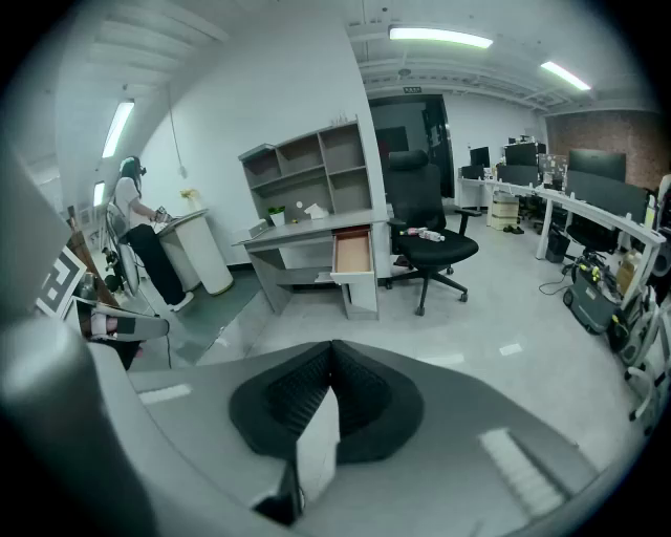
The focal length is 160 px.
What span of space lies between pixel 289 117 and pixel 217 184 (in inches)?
35.70

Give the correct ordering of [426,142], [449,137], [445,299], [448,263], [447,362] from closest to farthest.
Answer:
1. [447,362]
2. [448,263]
3. [445,299]
4. [449,137]
5. [426,142]

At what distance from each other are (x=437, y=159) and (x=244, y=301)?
4.19m

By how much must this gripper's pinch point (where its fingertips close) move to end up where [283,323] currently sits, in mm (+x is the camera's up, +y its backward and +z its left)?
(-432, -1106, 390)

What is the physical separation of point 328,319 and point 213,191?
160.9 centimetres

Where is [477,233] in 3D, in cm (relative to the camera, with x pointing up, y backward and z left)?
(43.4, -180.7, -208.2)

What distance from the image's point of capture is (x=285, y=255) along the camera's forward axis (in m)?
1.42

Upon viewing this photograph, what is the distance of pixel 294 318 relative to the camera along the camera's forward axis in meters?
1.25

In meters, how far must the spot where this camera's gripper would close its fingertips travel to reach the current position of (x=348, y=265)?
0.70

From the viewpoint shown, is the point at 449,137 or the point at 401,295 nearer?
the point at 401,295

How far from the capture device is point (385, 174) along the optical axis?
1.19 meters

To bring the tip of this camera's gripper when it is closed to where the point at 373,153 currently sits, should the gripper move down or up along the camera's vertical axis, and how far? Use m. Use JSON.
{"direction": "up", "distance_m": 0.762}

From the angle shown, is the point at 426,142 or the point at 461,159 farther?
the point at 426,142

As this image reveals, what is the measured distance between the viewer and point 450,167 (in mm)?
2485

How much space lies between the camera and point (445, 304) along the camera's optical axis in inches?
39.54

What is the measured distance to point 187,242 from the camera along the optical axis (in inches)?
41.85

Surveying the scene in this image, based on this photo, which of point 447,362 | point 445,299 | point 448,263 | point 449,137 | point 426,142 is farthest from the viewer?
point 426,142

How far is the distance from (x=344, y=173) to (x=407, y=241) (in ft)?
2.15

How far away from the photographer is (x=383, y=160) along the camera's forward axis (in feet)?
3.80

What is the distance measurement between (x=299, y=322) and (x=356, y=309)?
1.533 feet

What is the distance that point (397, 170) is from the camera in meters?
1.16

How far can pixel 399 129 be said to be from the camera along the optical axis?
2.64 m

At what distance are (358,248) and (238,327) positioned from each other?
95.6 centimetres

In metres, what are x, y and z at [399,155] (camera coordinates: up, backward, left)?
(0.883, -1.103, -0.550)

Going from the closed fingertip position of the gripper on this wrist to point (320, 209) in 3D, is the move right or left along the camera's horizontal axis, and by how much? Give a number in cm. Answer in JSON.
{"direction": "left", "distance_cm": 7.7}

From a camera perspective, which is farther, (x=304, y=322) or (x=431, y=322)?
(x=304, y=322)

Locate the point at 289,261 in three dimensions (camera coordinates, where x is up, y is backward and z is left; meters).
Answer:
(0.017, -1.441, 0.395)
